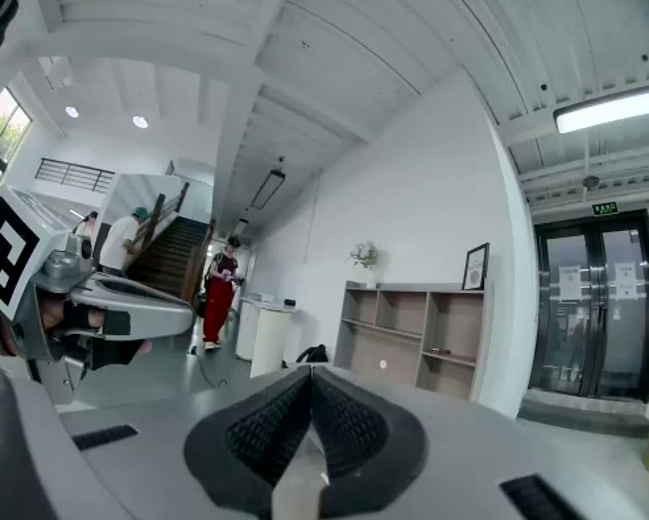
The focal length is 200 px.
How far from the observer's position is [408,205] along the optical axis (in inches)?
49.76

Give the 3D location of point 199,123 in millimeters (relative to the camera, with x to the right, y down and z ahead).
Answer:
(-2354, -2670, 3014)

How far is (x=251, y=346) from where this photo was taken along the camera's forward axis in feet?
6.984

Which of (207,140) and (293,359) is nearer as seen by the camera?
(293,359)

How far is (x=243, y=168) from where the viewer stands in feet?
9.078

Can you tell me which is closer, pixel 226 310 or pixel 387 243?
pixel 387 243

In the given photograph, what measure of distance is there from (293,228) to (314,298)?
4.544ft

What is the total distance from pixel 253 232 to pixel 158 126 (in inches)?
134.12

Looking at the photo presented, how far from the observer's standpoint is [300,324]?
2.072m

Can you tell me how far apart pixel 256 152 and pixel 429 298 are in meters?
2.672

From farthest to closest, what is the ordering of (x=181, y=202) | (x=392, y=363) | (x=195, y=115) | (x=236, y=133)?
(x=181, y=202) > (x=195, y=115) > (x=236, y=133) > (x=392, y=363)

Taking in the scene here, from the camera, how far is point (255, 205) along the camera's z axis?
3.091 meters

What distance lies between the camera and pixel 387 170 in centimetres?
152.0

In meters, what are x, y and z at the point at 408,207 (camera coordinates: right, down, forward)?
(0.556, -0.347, 1.257)

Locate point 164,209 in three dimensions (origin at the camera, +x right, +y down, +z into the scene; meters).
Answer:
(-4.007, -1.326, 4.081)

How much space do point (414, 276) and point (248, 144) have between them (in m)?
2.499

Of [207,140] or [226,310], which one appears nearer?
[226,310]

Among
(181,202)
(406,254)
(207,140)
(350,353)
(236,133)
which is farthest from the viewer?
(181,202)

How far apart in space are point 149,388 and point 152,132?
5046mm

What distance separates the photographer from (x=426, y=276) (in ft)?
3.398

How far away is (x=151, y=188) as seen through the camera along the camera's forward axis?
130.86 inches

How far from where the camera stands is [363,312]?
1364 millimetres

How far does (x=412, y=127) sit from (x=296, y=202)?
2.160 metres
